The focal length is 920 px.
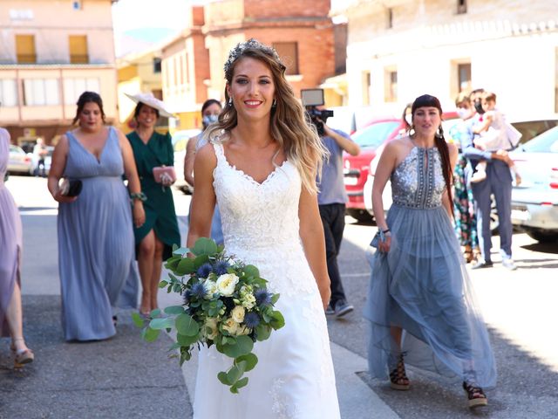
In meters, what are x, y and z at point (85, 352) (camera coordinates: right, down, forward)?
(-1.49, 1.10, 7.14)

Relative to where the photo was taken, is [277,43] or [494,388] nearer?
[494,388]

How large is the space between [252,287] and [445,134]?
33.0ft

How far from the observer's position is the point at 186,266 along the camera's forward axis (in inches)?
138

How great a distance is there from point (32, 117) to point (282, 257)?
2387 inches

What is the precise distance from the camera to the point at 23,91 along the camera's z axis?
204 ft

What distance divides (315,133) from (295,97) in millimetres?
198

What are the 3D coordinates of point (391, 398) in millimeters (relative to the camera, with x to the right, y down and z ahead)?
(710, 1187, 5809)

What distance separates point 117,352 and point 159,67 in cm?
6094

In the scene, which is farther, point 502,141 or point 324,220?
point 502,141

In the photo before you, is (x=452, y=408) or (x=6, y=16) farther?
(x=6, y=16)

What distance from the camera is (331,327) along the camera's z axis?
25.8ft

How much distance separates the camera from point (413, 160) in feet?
19.8

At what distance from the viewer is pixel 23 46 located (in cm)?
6312

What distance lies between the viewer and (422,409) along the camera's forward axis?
5562 millimetres

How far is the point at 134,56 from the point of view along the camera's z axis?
2591 inches

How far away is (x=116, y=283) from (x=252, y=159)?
3.94 m

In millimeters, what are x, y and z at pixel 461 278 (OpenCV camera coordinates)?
(1155, 433, 5844)

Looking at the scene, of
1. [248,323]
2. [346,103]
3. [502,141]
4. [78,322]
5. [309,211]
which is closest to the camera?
[248,323]

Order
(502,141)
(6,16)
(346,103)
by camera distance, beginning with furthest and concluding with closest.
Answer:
(6,16), (346,103), (502,141)

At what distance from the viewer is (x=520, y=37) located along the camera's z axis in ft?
79.6

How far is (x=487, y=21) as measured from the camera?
25547 millimetres

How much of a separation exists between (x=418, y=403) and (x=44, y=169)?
121ft
